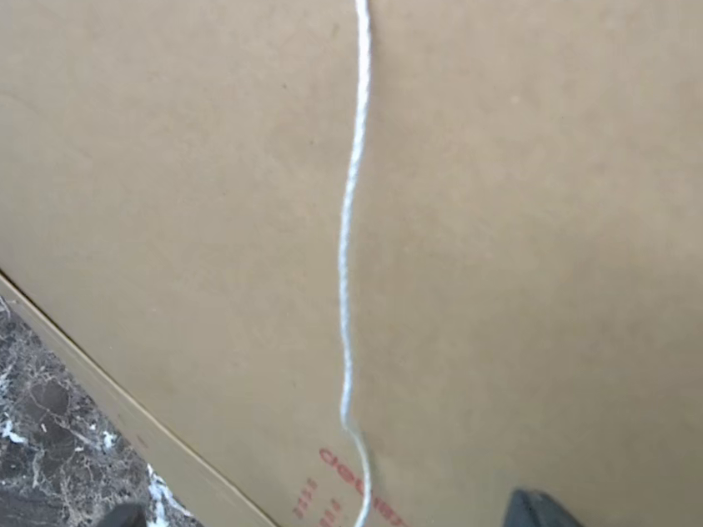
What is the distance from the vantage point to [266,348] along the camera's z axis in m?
0.132

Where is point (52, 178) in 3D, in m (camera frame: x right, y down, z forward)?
(-0.088, -0.024, 0.160)

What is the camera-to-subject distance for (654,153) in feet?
0.207

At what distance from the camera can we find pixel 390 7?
74 millimetres

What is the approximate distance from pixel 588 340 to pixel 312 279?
2.05 inches

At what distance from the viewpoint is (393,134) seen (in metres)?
0.084

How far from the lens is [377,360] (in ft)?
0.355

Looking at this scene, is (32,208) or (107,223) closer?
(107,223)

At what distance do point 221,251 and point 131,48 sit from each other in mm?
45

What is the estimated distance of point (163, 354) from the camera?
0.545ft

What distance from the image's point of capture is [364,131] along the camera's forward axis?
0.086 m

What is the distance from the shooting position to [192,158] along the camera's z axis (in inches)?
4.66

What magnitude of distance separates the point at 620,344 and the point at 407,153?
0.037 meters

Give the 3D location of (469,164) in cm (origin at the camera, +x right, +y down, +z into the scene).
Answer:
(1.6, -1.3, 7.8)

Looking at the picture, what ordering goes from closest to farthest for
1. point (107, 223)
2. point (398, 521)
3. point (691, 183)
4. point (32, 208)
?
point (691, 183) < point (398, 521) < point (107, 223) < point (32, 208)

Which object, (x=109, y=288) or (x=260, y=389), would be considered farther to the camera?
(x=109, y=288)

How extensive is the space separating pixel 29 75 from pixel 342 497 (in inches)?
5.04
